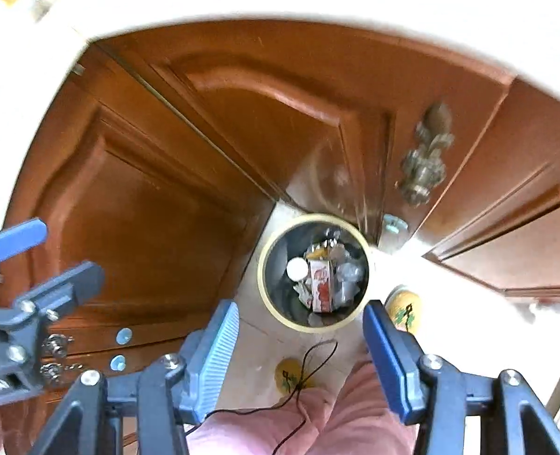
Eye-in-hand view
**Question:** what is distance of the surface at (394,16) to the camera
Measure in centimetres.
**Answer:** 8.2 centimetres

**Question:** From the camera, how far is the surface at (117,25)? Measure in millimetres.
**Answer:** 159 millimetres

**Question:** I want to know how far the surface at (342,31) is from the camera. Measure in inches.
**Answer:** 4.2 inches

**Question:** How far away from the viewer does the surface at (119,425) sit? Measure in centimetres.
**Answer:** 6.3 centimetres

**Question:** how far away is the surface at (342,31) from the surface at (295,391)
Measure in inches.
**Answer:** 30.2 inches

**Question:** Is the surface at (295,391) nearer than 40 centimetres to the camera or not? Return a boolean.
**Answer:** false

